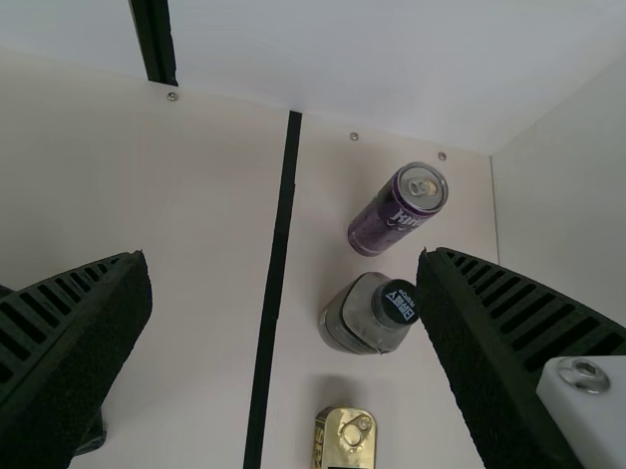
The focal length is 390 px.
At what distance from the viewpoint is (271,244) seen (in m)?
0.485

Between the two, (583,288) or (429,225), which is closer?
(583,288)

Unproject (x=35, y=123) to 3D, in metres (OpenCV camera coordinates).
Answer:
(-0.335, -0.134, 0.467)

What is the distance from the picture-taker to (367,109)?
0.543m

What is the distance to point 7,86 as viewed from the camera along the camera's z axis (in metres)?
0.475

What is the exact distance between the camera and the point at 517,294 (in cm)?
8.6

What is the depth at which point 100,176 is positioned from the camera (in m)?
0.464

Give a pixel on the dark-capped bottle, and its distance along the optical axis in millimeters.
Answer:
[366,316], 340 millimeters

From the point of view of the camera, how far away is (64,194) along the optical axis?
0.447 m

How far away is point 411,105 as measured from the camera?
52.8 centimetres

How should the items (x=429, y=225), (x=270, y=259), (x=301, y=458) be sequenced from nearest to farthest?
1. (x=301, y=458)
2. (x=270, y=259)
3. (x=429, y=225)

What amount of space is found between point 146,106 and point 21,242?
22.1 centimetres

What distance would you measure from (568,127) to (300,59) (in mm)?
339

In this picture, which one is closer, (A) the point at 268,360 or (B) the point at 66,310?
(B) the point at 66,310

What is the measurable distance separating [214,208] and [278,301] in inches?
5.45

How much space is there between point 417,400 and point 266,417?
17.9 cm

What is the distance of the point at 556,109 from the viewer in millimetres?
502

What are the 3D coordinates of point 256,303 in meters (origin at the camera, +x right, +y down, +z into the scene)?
(-0.066, 0.080, 0.457)
